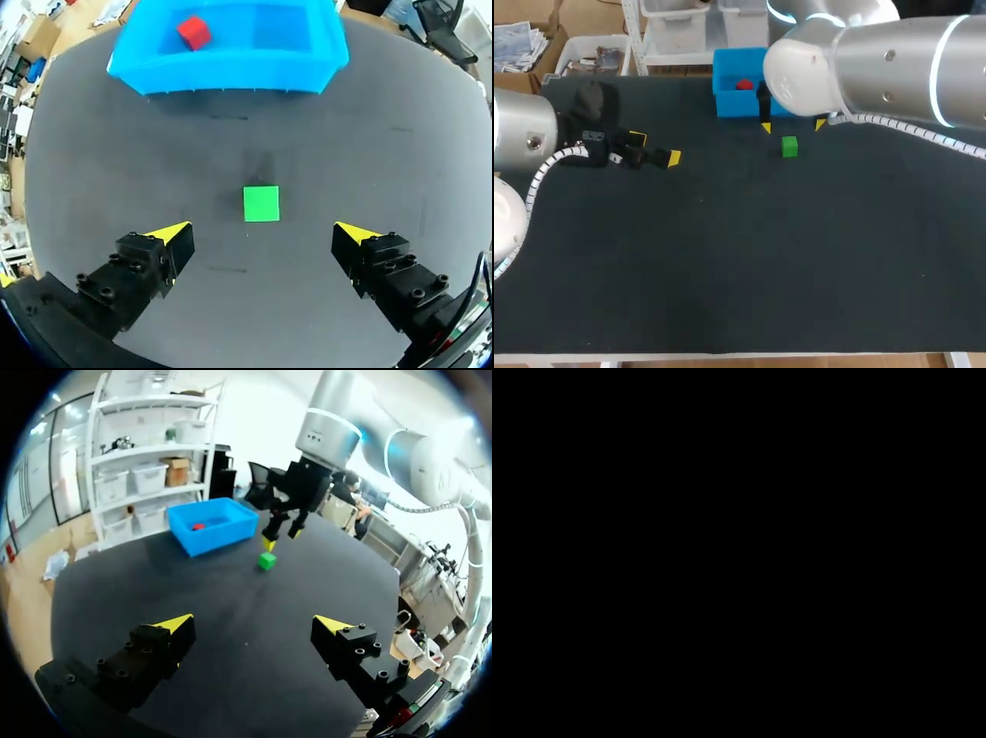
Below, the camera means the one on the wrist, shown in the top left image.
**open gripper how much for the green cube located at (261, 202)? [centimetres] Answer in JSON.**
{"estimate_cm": 2.9}

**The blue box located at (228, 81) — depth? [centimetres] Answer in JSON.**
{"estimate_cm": 17.8}

